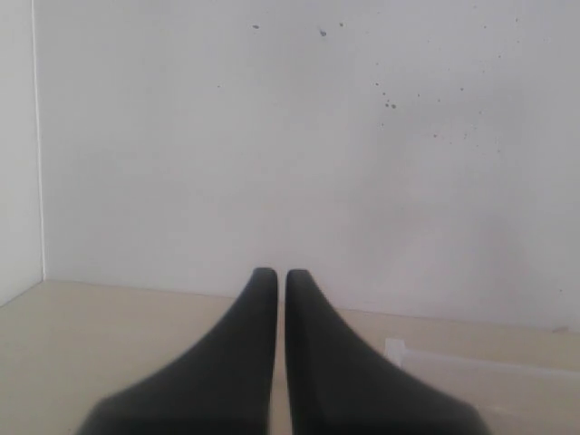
**Question:** how far away is the box near column 470, row 362 from the camera in this shot
A rough figure will do.
**Answer:** 534 millimetres

**Question:** So which is further, the point at column 91, row 342 or the point at column 120, row 171?
**Answer:** the point at column 120, row 171

**Question:** What depth would a depth sensor at the camera report for the point at column 52, row 371? A rough figure will do.
**Answer:** 521 millimetres

**Question:** Estimate the depth separation of the point at column 175, row 302 relative to the point at column 543, row 46. A rough figure will do.
**Answer:** 138 millimetres

**Question:** Depth of the point at column 505, row 94 from the viewer? A rough figure will do.
**Answer:** 589 millimetres

**Question:** Distance of the box near column 470, row 362 relative to the point at column 543, row 46? A rough figure will do.
**Answer:** 400 millimetres

**Question:** Please report the distance between the lens and the point at column 577, row 55. A rough figure will do.
**Answer:** 562 millimetres

